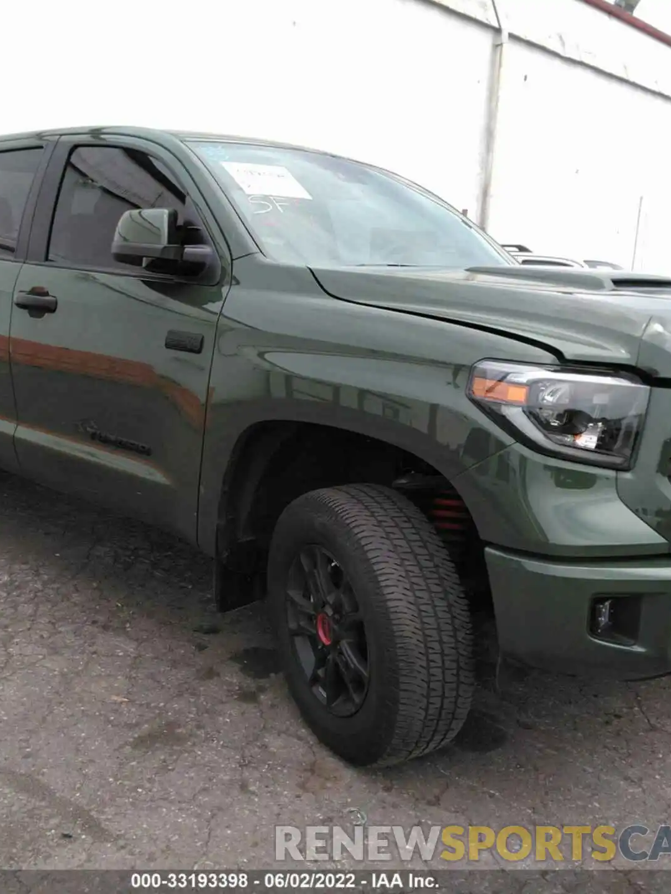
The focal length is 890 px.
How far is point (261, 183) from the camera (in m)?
3.15
